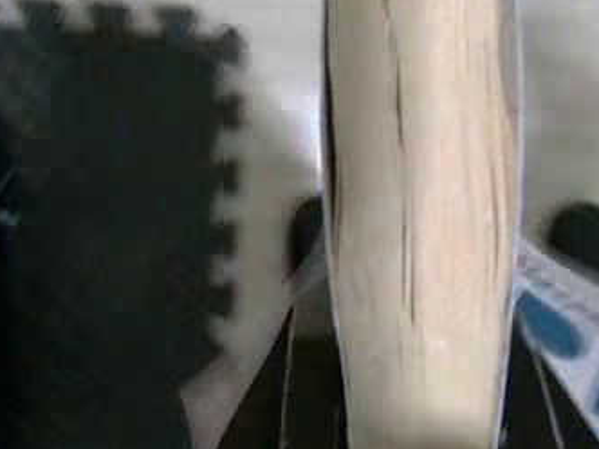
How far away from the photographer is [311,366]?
76 mm

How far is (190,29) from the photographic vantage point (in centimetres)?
58.4

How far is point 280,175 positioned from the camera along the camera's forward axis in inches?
23.57

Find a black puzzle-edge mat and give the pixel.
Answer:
(114, 316)

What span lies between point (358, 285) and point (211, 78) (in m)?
0.537

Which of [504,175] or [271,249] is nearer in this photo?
[504,175]

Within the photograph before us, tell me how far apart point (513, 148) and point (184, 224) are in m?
0.531

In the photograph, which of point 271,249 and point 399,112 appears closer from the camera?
point 399,112

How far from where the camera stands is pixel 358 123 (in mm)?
65

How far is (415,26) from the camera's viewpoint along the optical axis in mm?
64

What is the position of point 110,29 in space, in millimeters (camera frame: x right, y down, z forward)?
(-145, -151, 579)

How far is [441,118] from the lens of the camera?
64mm

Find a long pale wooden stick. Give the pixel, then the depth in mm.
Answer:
(421, 152), 64 mm

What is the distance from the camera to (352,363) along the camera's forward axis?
6.7 cm

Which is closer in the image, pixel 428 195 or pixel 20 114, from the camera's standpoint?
pixel 428 195

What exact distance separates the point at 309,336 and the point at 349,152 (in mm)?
23

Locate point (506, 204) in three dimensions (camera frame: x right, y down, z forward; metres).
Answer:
(0.019, -0.002, 0.065)

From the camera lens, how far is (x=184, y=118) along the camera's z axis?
0.581 m
